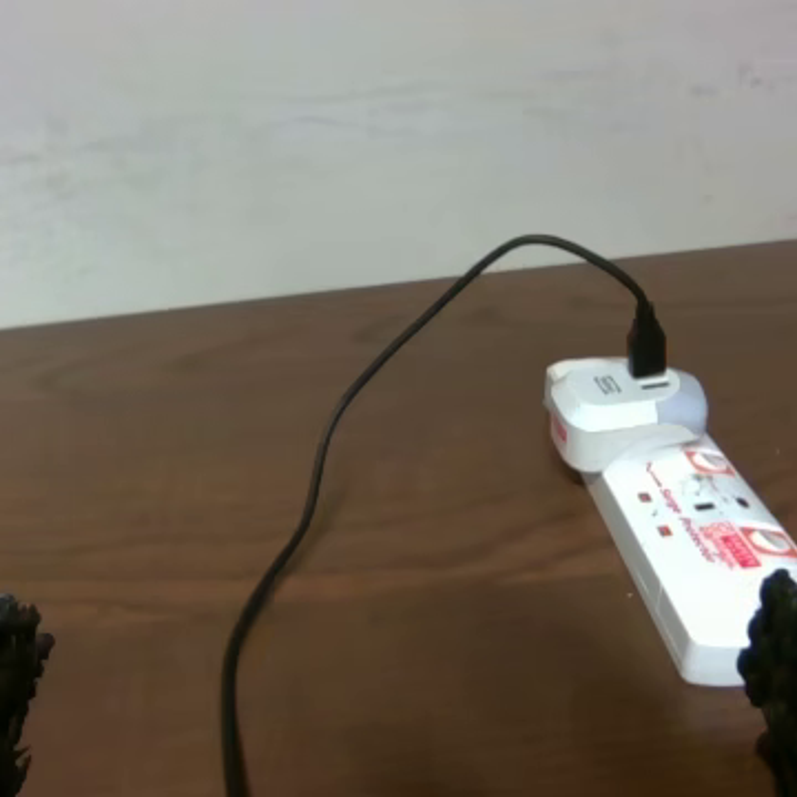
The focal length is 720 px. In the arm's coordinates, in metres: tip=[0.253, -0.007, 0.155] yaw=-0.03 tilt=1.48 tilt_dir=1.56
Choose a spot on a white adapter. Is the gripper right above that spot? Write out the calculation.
White adapter: pixel (702, 541)
Where the gripper would land: below the image
Error right in the image ≈ 0.117 m
Error up in the image ≈ 0.164 m
Image right, in the arm's axes = (cos(yaw), sin(yaw)) = (cos(-0.03), sin(-0.03)) = (1.000, -0.030)
Image up, in the arm's axes = (-sin(yaw), cos(yaw)) = (0.030, 1.000)
Move = error right * image right + error up * image up = 0.117 * (1.000, -0.030) + 0.164 * (0.030, 1.000) = (0.122, 0.160) m
Target = tip + move = (0.253, -0.007) + (0.122, 0.160) = (0.375, 0.153) m
Distance to move = sqrt(0.122^2 + 0.160^2) = 0.201 m
Lined up (within 0.02 m)? 0.201 >= 0.02, so no
